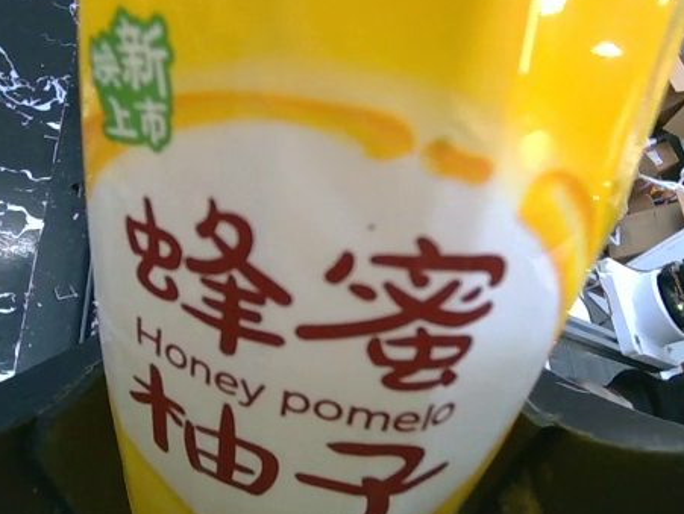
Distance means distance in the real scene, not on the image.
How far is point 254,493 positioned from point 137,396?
0.060ft

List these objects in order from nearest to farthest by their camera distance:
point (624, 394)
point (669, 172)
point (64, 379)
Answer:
point (64, 379), point (624, 394), point (669, 172)

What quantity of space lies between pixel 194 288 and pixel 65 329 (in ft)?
1.20

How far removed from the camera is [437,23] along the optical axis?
0.147ft

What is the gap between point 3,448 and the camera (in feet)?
0.21

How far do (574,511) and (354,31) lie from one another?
0.06 meters

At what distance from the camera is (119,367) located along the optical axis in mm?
72

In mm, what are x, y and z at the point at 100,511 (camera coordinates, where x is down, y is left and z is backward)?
(42, 40, -96)

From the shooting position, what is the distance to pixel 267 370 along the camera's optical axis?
0.06 meters

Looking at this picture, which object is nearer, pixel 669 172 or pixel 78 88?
pixel 78 88

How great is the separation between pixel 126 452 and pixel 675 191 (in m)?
3.47

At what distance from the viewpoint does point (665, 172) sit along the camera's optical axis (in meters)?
3.40

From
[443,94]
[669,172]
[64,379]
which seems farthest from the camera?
[669,172]

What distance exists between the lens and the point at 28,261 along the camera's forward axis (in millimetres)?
375

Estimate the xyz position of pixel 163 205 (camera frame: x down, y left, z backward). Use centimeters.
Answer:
(-0.5, 1.7, -5.6)

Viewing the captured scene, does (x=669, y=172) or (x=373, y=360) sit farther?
(x=669, y=172)

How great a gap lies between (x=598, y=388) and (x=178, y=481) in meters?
0.96

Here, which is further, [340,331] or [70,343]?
[70,343]

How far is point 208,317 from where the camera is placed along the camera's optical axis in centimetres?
5.9

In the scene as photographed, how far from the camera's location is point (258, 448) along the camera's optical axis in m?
0.07

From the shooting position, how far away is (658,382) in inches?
36.76

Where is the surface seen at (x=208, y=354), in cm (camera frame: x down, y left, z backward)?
(1.0, 1.4, -6.2)
